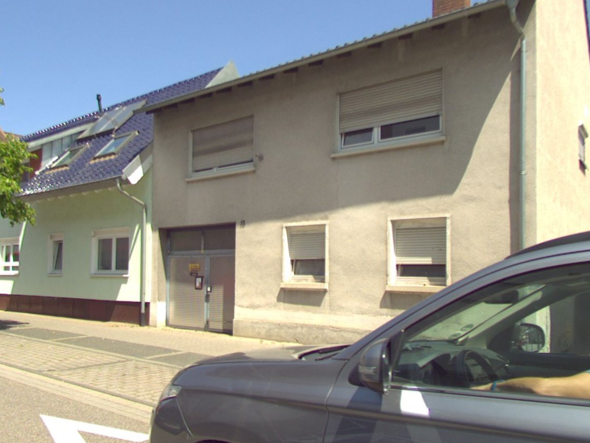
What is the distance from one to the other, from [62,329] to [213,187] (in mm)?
5768

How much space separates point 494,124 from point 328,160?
3.29 m

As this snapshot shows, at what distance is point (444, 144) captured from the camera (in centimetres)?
1008

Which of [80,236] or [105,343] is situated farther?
[80,236]

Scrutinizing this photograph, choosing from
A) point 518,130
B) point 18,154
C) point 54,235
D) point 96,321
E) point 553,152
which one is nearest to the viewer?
point 518,130

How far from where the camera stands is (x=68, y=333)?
42.6 feet

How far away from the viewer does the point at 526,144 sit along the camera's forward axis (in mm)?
9315

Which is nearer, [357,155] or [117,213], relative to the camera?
[357,155]

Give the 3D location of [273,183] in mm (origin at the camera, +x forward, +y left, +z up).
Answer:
(12308, 525, 833)

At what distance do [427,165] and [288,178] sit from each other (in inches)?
125

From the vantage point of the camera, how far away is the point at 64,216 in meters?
17.3

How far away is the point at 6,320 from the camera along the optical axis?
1602 centimetres

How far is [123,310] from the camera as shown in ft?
49.4

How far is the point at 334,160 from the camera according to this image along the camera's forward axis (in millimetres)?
11402

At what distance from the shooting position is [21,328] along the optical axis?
13.9m

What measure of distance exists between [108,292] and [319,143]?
818cm

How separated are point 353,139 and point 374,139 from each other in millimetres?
1328

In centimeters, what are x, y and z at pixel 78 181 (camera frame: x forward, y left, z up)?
(1554, 659, 121)

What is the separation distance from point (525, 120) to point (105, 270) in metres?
12.3

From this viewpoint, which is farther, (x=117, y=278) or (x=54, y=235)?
(x=54, y=235)

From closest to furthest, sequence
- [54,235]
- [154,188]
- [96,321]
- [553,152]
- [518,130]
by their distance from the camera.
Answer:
[518,130] < [553,152] < [154,188] < [96,321] < [54,235]

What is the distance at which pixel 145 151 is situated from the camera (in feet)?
49.0

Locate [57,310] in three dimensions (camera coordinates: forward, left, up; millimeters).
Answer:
(17134, 8100, -2942)
